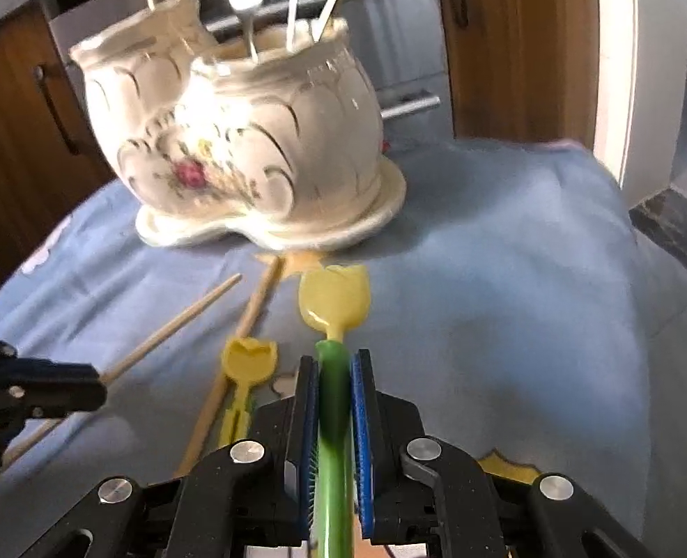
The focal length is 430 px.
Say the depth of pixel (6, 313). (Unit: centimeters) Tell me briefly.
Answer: 25.9 cm or so.
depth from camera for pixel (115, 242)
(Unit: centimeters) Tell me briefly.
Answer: Looks like 29.3 cm.
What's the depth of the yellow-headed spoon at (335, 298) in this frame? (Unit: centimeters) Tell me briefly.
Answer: 14.5 cm or so.
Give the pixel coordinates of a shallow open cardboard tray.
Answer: No shallow open cardboard tray in view, so I can't say.
